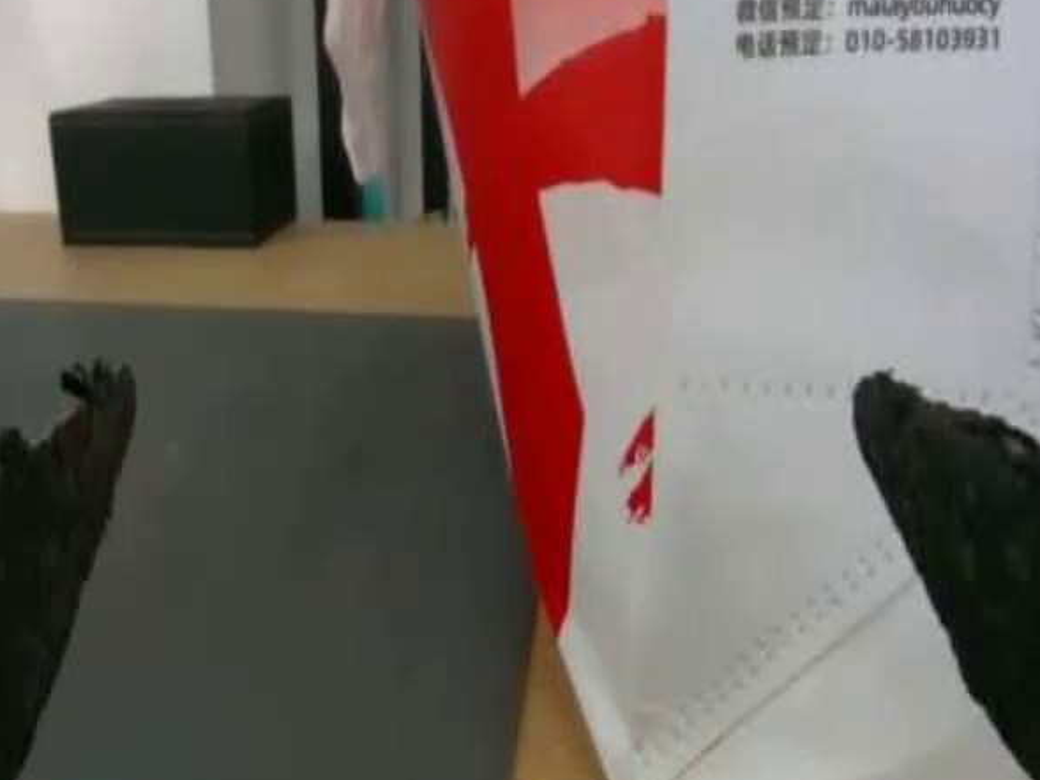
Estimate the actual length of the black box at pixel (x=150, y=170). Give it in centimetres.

~22.4 cm.

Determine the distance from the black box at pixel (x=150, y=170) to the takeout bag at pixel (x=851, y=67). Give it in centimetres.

~69.0 cm.

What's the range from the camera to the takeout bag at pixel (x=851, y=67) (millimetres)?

~211 mm.

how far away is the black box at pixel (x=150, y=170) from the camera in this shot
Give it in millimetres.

~793 mm.

